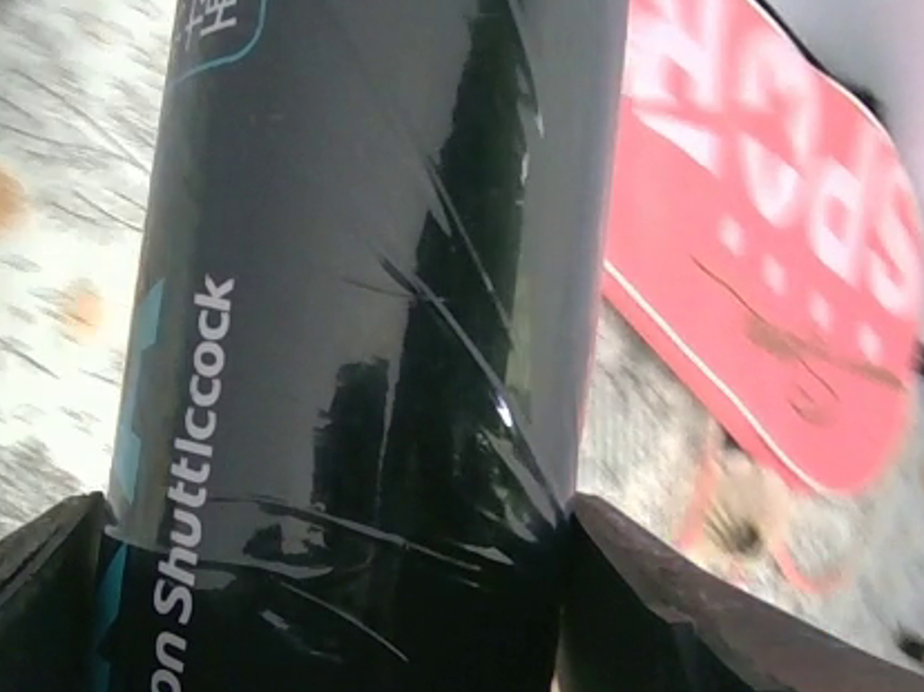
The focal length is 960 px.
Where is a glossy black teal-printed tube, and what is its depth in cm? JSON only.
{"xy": [342, 485], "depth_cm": 10.8}
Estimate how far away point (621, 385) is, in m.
0.48
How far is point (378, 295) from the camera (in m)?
0.11
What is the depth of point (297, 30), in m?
0.11
